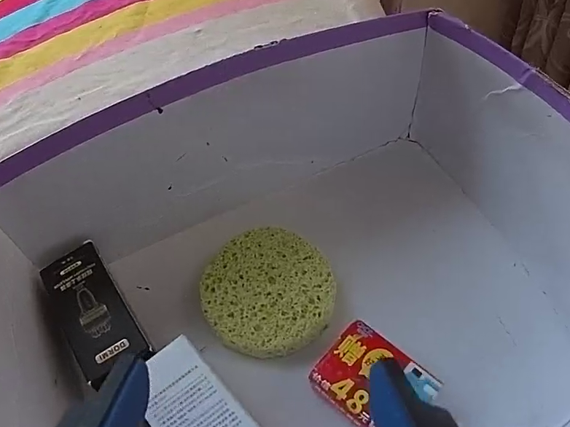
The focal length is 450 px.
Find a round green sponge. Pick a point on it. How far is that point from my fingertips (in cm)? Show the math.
Where the fingertips would meet: pixel (264, 369), depth ≈ 12.9 cm
Round green sponge: pixel (267, 289), depth ≈ 25.5 cm
Forward = object depth - fingertip depth = 25.5 - 12.9 = 12.6 cm
Right of the fingertips ≈ 0.3 cm
Down from the fingertips ≈ -1.1 cm
Total distance = sqrt(forward^2 + right^2 + down^2) = sqrt(12.6^2 + 0.3^2 + (-1.1)^2) = 12.7 cm
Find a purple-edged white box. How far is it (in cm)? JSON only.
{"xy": [481, 221], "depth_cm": 28.0}
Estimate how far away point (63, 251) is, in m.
0.257
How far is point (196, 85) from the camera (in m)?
0.219
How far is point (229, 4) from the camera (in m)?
0.272
